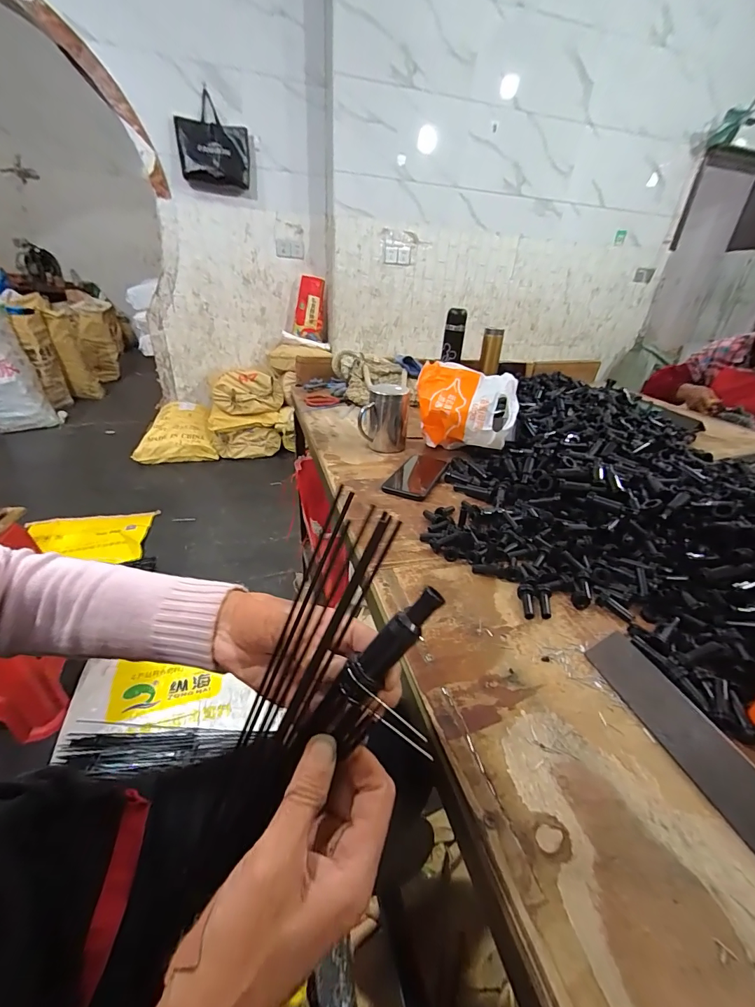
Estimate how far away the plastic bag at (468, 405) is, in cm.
77.9
